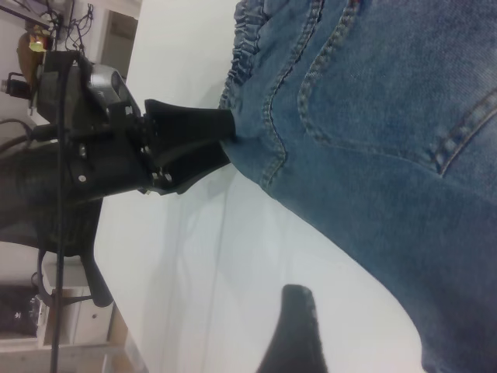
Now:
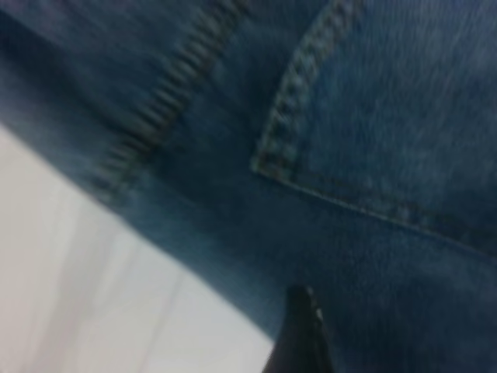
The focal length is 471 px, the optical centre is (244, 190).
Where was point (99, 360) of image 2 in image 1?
[203, 319]
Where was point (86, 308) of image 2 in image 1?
[191, 284]
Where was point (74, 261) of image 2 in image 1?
[180, 253]
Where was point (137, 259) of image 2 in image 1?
[221, 240]
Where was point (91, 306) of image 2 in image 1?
[194, 282]
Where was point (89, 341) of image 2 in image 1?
[196, 307]
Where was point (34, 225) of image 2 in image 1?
[151, 235]
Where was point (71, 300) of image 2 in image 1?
[181, 281]
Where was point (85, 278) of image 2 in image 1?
[188, 263]
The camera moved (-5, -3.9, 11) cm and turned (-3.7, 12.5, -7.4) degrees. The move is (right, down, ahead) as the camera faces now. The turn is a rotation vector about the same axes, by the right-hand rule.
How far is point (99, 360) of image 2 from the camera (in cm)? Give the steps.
Same point in image 1: (203, 319)
Lens distortion: small
Corrected for the turn = (203, 319) rotated by (3.7, -12.5, 7.4) degrees = (82, 279)
Disparity in y = 279 - 360 = -81 px
Pixels from centre = 279 - 190 = 89 px
Depth = (focal length * move down - pixels from centre * move ahead) / disparity = (471 * (-3.9) - 89 * 11) / (-81) = (-1836.9 - 979) / (-81) = -2815.9 / (-81) = 34.8 cm
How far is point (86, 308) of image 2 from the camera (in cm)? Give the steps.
Same point in image 1: (191, 284)
Lens distortion: small
Corrected for the turn = (191, 284) rotated by (3.7, -12.5, 7.4) degrees = (73, 242)
Disparity in y = 242 - 308 = -66 px
Pixels from centre = 242 - 190 = 52 px
Depth = (focal length * move down - pixels from centre * move ahead) / disparity = (471 * (-3.9) - 52 * 11) / (-66) = (-1836.9 - 572) / (-66) = -2408.9 / (-66) = 36.5 cm
